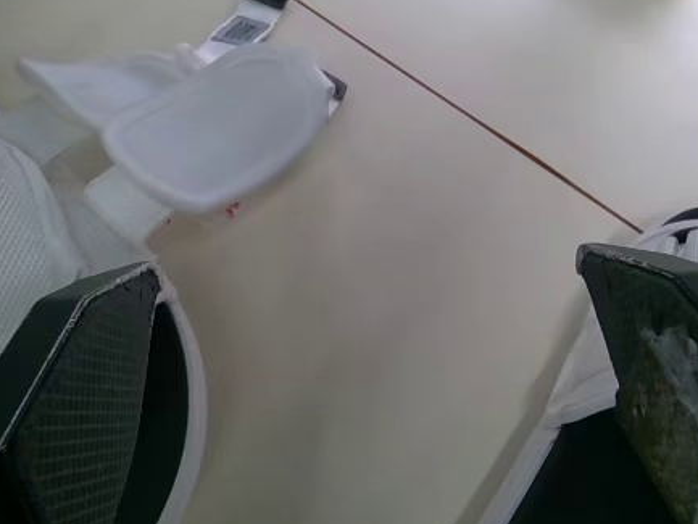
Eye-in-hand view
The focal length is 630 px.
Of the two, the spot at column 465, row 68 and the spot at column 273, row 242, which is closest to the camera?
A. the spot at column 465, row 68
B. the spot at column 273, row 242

B.

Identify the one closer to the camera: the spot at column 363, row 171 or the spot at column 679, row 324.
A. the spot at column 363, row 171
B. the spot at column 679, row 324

B.

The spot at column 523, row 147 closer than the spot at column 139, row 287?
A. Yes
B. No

B.

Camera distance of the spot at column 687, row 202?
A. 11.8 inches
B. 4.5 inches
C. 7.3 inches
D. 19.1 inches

A.

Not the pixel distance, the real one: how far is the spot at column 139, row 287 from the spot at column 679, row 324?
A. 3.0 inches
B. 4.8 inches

A.

